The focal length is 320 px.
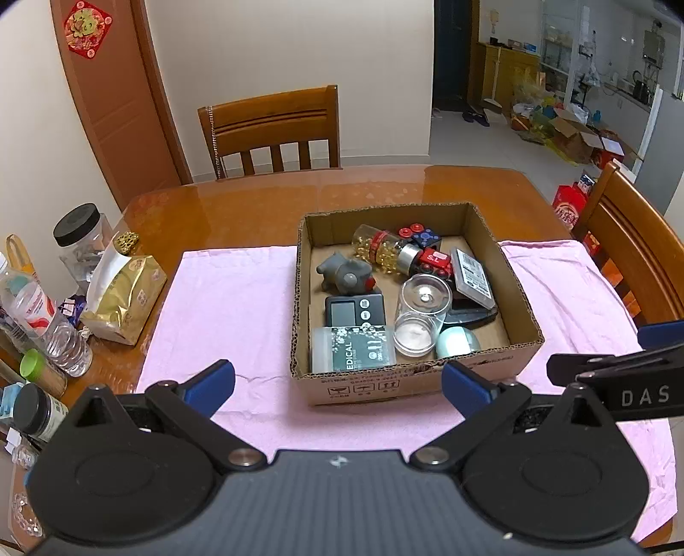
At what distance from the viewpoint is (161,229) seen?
559mm

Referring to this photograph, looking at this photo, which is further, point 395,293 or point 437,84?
point 437,84

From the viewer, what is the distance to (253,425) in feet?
1.017

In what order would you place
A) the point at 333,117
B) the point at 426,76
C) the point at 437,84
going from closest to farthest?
the point at 333,117, the point at 426,76, the point at 437,84

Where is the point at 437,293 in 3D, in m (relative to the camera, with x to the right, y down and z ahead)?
(0.091, 0.005, 0.282)

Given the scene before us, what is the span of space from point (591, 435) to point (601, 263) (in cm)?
66.5

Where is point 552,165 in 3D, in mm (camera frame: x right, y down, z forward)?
(1847, -1051, 2151)

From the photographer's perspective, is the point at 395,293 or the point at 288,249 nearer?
the point at 395,293

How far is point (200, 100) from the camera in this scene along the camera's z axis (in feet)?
5.613

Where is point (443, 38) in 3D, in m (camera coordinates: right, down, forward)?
(1.159, -2.752, 2.584)

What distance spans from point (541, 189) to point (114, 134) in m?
2.727

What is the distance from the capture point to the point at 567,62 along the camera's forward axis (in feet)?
7.183

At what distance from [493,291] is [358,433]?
0.244 metres

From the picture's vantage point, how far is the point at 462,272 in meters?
0.354

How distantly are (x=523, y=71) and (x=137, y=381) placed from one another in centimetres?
399.0

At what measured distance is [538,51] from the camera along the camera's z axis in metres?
2.346

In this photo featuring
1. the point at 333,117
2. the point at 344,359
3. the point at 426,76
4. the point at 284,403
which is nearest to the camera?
the point at 344,359

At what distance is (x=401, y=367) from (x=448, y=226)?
0.272m

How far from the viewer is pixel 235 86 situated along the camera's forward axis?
1.666 metres

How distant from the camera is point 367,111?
1.843 m

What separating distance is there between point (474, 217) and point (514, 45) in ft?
12.253

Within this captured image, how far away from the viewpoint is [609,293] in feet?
1.232

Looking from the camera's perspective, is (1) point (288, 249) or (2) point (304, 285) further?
(1) point (288, 249)
